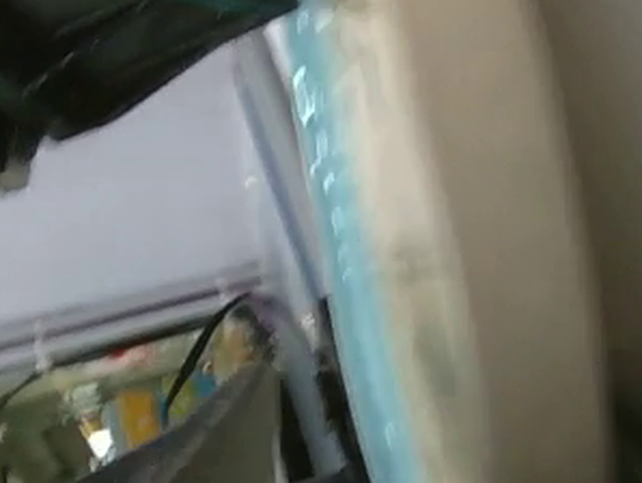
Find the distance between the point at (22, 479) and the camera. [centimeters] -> 75.3cm.
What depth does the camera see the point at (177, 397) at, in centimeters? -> 68.5cm.
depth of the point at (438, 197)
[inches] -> 3.7in.
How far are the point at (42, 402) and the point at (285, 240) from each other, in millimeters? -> 349mm.
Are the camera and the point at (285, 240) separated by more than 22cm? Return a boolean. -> True
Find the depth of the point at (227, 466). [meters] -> 0.118m.
